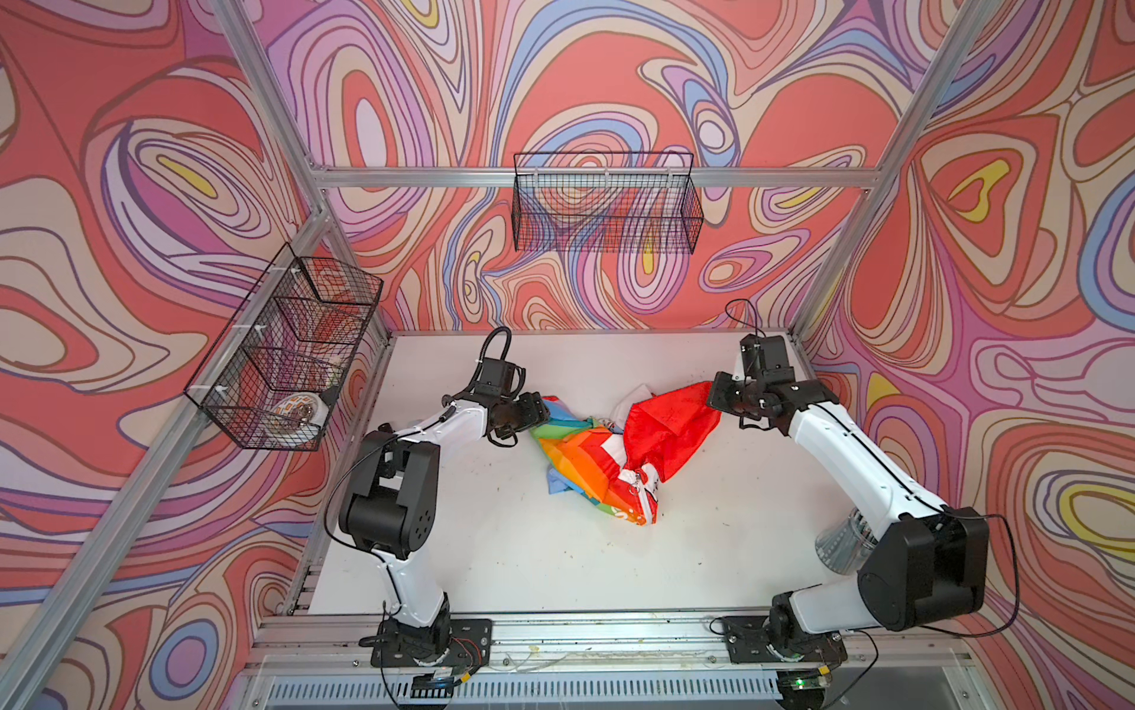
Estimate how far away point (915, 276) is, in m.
0.831
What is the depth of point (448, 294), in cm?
117.1
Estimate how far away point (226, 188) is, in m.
0.702
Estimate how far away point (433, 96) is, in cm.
81.9
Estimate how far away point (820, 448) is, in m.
0.545
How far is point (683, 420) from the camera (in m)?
0.861
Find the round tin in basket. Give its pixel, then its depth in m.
(300, 415), 0.717 m
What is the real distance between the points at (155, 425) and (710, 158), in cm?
105.6
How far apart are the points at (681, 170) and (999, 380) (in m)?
0.663
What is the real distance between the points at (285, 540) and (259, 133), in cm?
76.1
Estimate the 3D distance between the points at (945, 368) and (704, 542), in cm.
53.5
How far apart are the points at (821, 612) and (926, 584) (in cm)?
21.0
